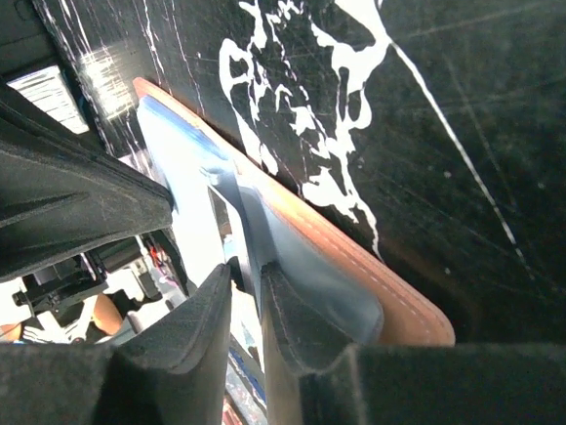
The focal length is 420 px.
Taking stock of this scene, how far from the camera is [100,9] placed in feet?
0.606

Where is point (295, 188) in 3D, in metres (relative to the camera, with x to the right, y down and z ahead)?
(0.003, -0.006, 0.107)

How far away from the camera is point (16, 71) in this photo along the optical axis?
38.7 cm

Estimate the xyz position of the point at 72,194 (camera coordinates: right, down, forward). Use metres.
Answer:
(-0.080, -0.007, 0.154)

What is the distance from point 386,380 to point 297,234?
7.8 centimetres

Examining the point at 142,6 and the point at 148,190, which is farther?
the point at 148,190

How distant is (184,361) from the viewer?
6.4 centimetres

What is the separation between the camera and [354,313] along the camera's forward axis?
10.1 centimetres

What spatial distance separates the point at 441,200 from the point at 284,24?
0.137ft

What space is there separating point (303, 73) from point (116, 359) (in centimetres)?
6.2

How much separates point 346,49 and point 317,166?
0.097ft

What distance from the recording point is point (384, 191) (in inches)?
3.03

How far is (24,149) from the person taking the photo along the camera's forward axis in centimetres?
13.6

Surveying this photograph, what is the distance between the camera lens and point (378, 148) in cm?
7.2

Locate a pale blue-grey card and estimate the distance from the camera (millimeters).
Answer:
(226, 206), 132 millimeters

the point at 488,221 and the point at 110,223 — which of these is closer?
the point at 488,221

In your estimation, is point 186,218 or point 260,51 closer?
point 260,51

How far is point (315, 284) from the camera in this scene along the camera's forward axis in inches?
4.40
